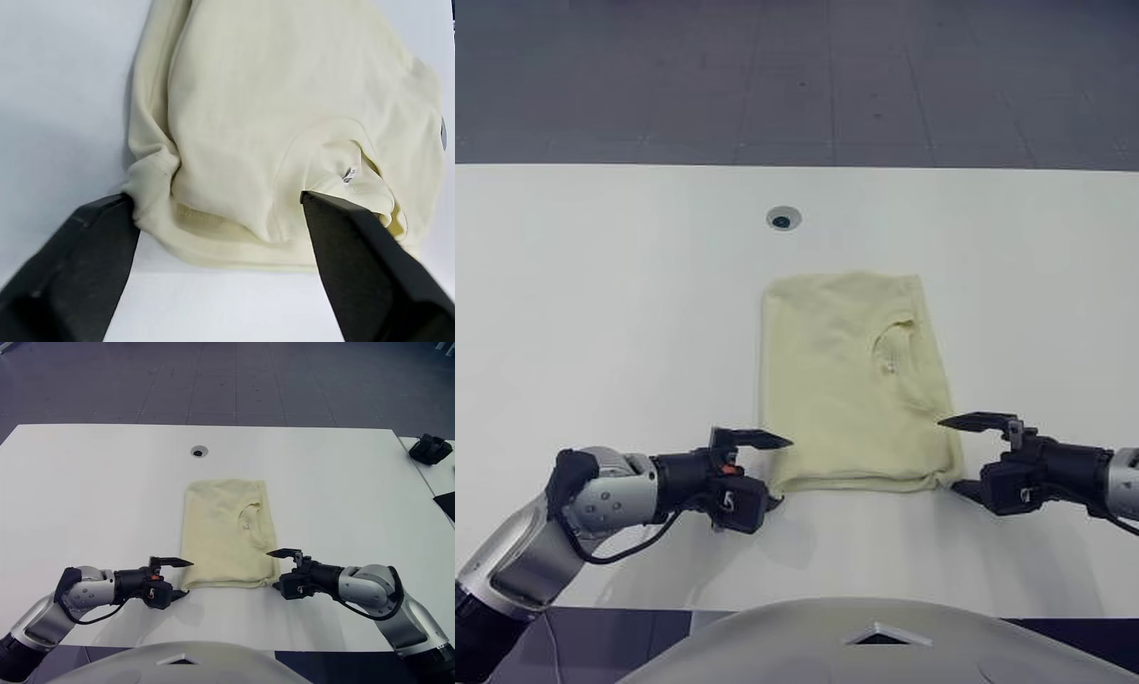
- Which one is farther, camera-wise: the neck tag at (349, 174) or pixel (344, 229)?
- The neck tag at (349, 174).
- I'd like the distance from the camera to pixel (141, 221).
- Around 0.079 meters.
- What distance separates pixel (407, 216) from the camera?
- Around 0.243 meters.
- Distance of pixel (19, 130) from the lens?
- Around 0.082 meters.
